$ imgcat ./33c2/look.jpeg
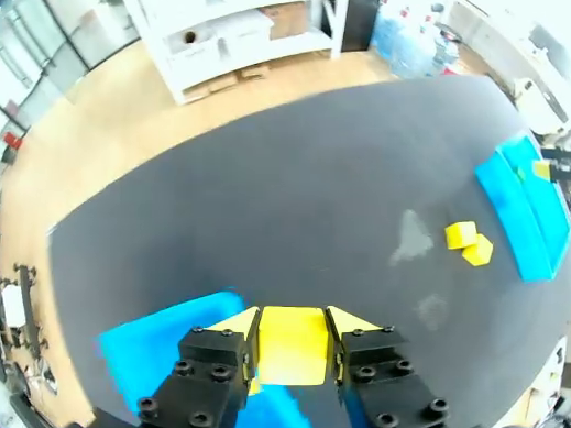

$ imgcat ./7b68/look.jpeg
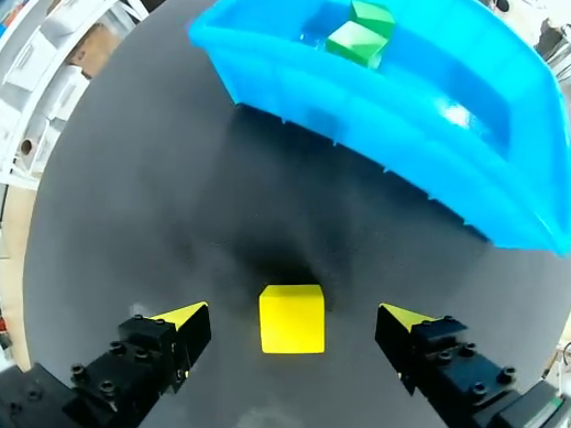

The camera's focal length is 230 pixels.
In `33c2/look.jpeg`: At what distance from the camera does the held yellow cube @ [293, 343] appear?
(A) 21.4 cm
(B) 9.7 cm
(B) 9.7 cm
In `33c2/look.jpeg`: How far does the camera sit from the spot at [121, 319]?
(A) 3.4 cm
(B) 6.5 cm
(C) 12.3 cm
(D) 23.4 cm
(D) 23.4 cm
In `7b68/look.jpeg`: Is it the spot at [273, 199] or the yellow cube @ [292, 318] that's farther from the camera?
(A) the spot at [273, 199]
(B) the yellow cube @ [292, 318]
(A) the spot at [273, 199]
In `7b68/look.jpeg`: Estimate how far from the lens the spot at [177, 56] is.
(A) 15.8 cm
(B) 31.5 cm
(A) 15.8 cm
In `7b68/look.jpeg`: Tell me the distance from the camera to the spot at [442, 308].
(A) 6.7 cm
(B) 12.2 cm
(B) 12.2 cm
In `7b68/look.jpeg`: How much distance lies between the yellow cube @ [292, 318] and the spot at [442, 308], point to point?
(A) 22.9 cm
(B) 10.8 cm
(B) 10.8 cm
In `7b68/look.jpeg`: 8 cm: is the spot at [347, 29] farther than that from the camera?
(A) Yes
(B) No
(A) Yes
